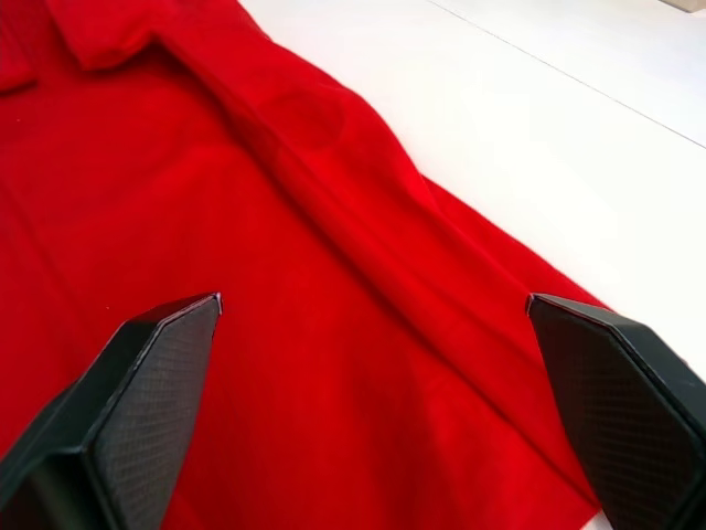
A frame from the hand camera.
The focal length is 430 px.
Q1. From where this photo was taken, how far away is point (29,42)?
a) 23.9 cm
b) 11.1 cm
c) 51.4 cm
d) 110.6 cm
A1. a

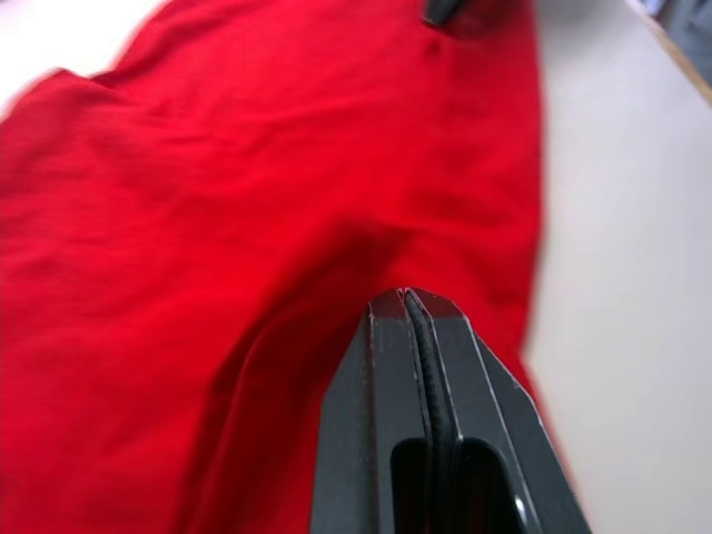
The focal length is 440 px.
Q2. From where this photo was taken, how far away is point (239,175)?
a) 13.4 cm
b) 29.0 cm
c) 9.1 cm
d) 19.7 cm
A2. d

